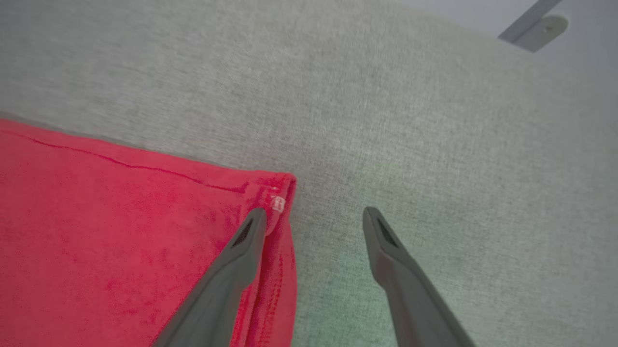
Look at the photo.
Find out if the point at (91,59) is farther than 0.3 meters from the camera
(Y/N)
N.
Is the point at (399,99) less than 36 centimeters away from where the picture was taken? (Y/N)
Y.
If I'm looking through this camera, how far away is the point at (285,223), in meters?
It's roughly 0.119 meters from the lens.
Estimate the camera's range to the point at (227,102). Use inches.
5.4 inches.
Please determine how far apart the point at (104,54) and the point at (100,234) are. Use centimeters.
My estimate is 10.6 centimeters.
